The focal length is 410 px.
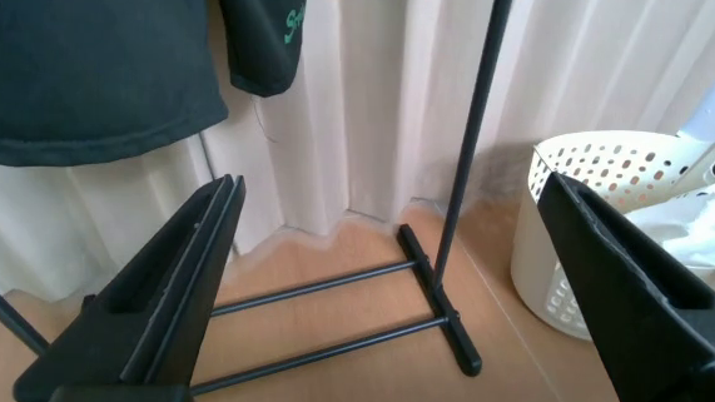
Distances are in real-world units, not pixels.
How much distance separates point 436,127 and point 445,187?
0.663 ft

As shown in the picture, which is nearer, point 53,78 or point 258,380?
point 53,78

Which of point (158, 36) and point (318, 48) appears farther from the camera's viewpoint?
point (318, 48)

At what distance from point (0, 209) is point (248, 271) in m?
0.52

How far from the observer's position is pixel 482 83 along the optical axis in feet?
1.99

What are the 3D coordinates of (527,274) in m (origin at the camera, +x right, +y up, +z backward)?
(0.382, -0.167, -0.913)

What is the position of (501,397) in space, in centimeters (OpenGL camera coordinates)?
(29.3, -40.2, -82.0)

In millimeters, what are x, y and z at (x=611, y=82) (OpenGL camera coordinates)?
(687, 322, -1102)

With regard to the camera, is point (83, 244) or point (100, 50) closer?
point (100, 50)

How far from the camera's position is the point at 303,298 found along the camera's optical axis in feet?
3.29

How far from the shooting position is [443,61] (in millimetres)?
949

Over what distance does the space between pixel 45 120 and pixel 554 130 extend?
118.3 cm

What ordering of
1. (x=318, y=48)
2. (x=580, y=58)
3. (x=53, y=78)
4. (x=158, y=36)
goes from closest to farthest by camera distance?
1. (x=53, y=78)
2. (x=158, y=36)
3. (x=318, y=48)
4. (x=580, y=58)

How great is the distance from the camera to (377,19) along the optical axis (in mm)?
804

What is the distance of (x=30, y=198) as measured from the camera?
0.80 meters

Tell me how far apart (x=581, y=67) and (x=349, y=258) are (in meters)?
0.78

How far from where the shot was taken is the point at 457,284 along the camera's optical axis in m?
1.04

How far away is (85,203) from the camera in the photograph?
785mm

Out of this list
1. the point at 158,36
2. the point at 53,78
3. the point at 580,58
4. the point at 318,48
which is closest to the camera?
the point at 53,78

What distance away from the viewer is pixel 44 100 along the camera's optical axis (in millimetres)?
273

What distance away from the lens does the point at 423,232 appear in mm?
1175

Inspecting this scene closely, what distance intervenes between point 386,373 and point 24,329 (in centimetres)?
67.0

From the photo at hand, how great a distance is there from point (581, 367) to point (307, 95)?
2.696ft
